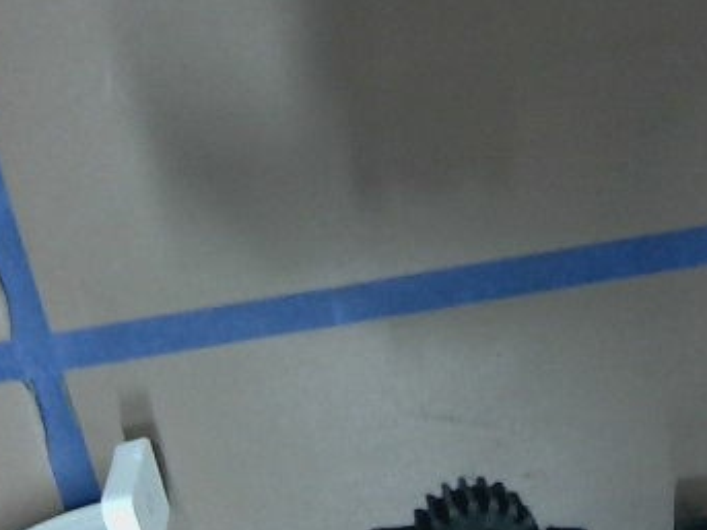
The surface at <143, 333> has a depth from the camera of 0.23 meters.
The 3D distance between the surface at <380, 213> and the surface at <52, 454> comes to 0.10 meters.
The depth at the surface at <52, 454> is 0.24 meters.
